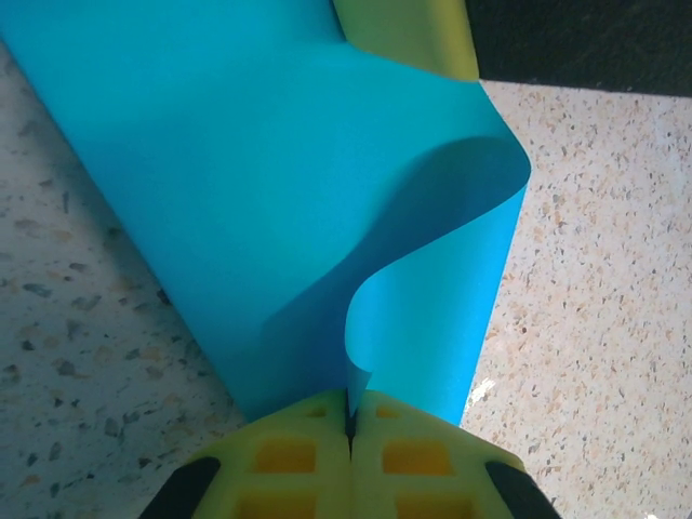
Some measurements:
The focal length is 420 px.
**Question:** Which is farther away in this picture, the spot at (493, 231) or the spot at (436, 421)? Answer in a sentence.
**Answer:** Comparing how far the spot at (493, 231) and the spot at (436, 421) are from the camera, the farther is the spot at (493, 231).

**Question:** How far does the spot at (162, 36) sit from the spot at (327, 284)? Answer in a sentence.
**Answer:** The distance of the spot at (327, 284) from the spot at (162, 36) is about 5.8 centimeters.

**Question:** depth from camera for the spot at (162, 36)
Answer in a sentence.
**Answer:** From the viewpoint of this photo, the spot at (162, 36) is 7.4 centimeters away.

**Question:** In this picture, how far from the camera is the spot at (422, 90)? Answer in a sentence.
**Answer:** The camera sees the spot at (422, 90) at a depth of 10.4 centimeters.

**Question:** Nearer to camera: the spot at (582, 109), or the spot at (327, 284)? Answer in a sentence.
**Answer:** Between the spot at (582, 109) and the spot at (327, 284), the one closer to the camera is the spot at (327, 284).

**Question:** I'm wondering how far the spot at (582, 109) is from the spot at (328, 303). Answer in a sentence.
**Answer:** From the spot at (328, 303) to the spot at (582, 109) it is 11.3 centimeters.

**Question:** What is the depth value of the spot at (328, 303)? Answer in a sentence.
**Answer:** The spot at (328, 303) lies at roughly 9.6 centimeters from the camera.

